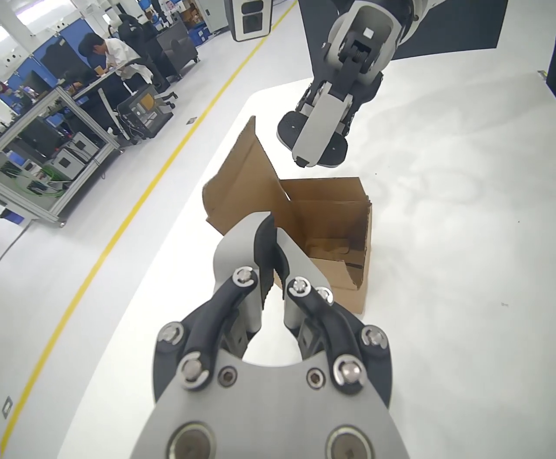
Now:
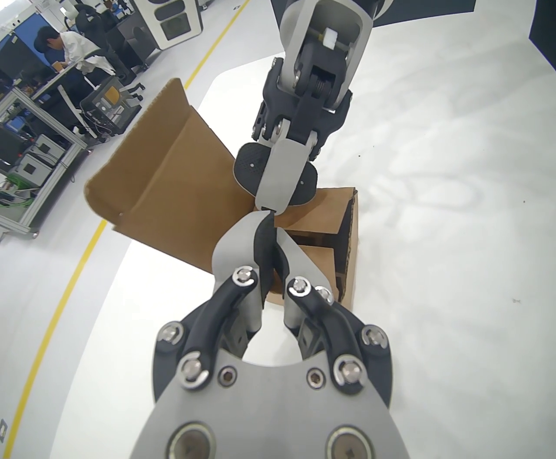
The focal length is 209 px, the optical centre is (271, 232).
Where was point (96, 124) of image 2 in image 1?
[130, 126]
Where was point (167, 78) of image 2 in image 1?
[199, 89]
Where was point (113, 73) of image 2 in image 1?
[150, 81]
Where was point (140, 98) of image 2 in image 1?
[173, 106]
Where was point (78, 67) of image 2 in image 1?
[118, 73]
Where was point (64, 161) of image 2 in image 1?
[97, 159]
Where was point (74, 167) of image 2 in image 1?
[105, 165]
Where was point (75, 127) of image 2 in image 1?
[110, 128]
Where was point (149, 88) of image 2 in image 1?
[181, 97]
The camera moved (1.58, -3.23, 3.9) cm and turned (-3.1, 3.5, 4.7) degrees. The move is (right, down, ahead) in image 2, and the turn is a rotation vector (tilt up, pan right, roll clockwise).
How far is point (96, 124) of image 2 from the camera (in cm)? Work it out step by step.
Same point in image 1: (130, 126)
Lens distortion: too large to triangulate
Estimated depth ≈ 220.8 cm
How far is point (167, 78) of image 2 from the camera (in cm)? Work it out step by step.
Same point in image 1: (199, 89)
Lens distortion: too large to triangulate
Estimated depth ≈ 263.7 cm
